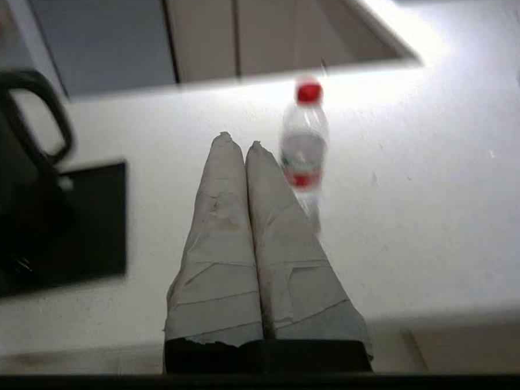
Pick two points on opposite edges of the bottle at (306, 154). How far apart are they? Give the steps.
Real size ≈ 5.4 cm
Edge pixels: (281, 151), (324, 156)
Size in the image = sqrt((324 - 281)^2 + (156 - 151)^2) = 43 px
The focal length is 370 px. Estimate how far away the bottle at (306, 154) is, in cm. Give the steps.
Depth = focal length * real size / size in the image = 370 * 5.4 / 43 = 46.5 cm
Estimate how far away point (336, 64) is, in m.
1.520
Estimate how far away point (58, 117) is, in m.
0.509
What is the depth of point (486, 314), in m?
0.444
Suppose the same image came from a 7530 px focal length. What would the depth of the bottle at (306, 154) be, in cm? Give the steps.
Depth = focal length * real size / size in the image = 7530 * 5.4 / 43 = 945.6 cm
